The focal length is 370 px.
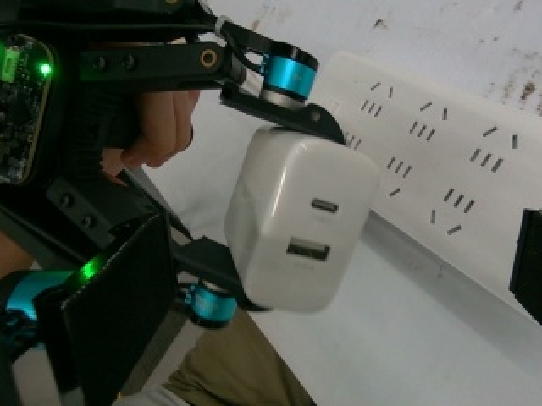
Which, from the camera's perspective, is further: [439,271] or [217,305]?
[439,271]

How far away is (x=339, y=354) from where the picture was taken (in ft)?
0.795

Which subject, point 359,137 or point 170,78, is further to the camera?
point 359,137

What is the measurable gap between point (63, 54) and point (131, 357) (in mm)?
81

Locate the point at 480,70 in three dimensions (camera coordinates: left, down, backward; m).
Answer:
(-0.133, -0.085, -0.223)

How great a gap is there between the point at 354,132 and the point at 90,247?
174 millimetres

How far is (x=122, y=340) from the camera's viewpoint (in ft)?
0.302

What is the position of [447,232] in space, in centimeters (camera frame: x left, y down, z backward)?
(-9.3, 1.6, -18.6)

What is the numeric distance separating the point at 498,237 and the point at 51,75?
0.187m

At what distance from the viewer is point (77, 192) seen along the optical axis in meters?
0.115

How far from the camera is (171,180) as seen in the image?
1.450 feet

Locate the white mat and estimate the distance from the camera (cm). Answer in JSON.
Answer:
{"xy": [417, 337], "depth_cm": 21.0}

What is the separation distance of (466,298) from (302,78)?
171 mm

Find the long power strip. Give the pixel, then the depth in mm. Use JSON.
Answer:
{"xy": [486, 170], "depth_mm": 180}

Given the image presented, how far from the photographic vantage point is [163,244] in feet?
0.378

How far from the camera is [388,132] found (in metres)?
0.226

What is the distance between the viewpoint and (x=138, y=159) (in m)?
0.183

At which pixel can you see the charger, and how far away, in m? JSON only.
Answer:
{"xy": [300, 224], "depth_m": 0.075}

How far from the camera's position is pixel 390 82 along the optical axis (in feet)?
0.766

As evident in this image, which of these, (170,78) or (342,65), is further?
(342,65)
